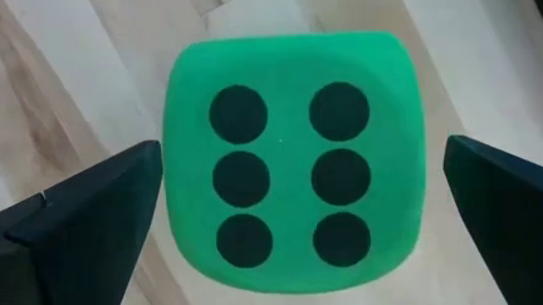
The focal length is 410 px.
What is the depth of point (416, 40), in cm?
18.9
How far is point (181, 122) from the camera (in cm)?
12.0
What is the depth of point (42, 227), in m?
0.062
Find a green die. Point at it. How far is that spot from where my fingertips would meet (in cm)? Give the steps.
Where the fingertips would meet: pixel (313, 163), depth ~ 10.9 cm
Green die: pixel (294, 139), depth ~ 11.8 cm
Ahead = object depth - fingertip depth = 11.8 - 10.9 = 0.9 cm
Right of the fingertips ~ -0.4 cm
Down from the fingertips ~ -0.5 cm
Distance = sqrt(ahead**2 + right**2 + down**2) = sqrt(0.9**2 + (-0.4)**2 + (-0.5)**2) = 1.1 cm
